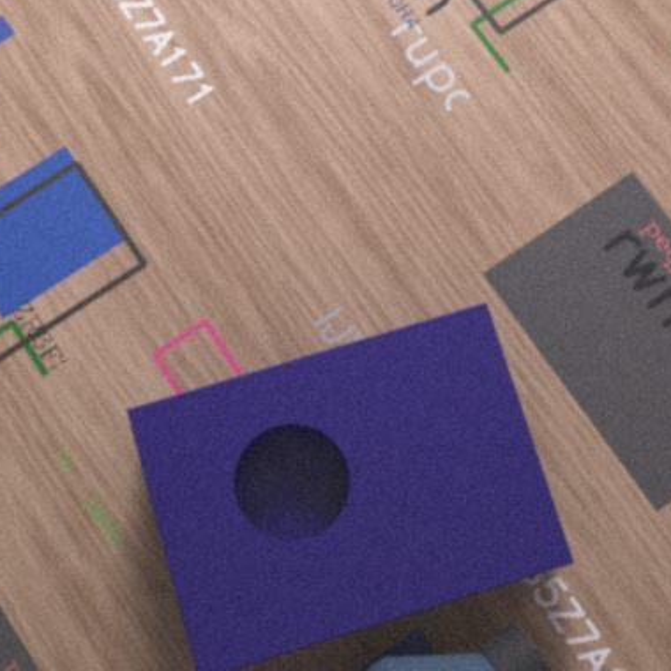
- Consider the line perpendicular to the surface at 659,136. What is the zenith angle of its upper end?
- 0°
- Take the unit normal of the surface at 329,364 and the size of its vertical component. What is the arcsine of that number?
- 90°
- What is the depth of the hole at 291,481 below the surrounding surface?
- 0.020 m
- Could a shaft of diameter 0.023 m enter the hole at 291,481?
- yes
